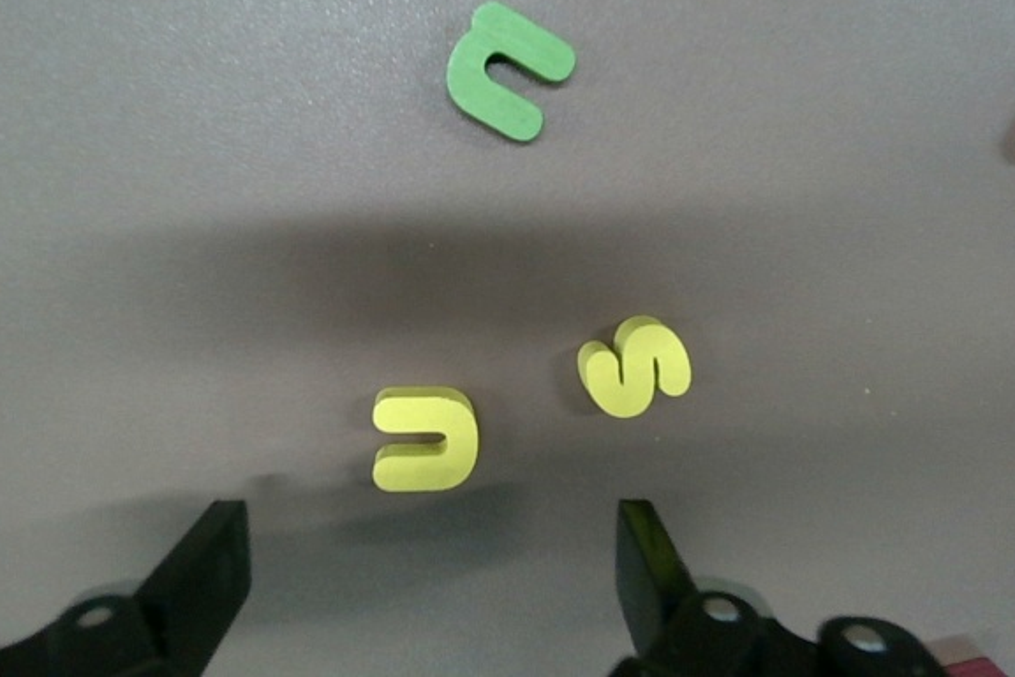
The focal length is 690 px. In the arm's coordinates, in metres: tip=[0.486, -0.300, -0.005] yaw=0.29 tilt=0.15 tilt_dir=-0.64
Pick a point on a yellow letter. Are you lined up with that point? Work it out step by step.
Yellow letter: pixel (425, 466)
Going straight down, the gripper lands at: (432, 509)
Offset right in the picture ≈ -0.001 m
Offset up in the picture ≈ 0.015 m
Picture right, in the arm's axes = (cos(yaw), sin(yaw)) = (cos(0.29), sin(0.29)) = (0.958, 0.286)
Picture up, in the arm's axes = (-sin(yaw), cos(yaw)) = (-0.286, 0.958)
Move = offset right · picture right + offset up · picture up = -0.001 · (0.958, 0.286) + 0.015 · (-0.286, 0.958) = (-0.005, 0.014) m
Target = tip + move = (0.486, -0.300) + (-0.005, 0.014) = (0.481, -0.286) m
Distance to move = √((-0.005)² + 0.014²) = 0.015 m
Lined up (within 0.02 m)? 0.015 < 0.02, so yes
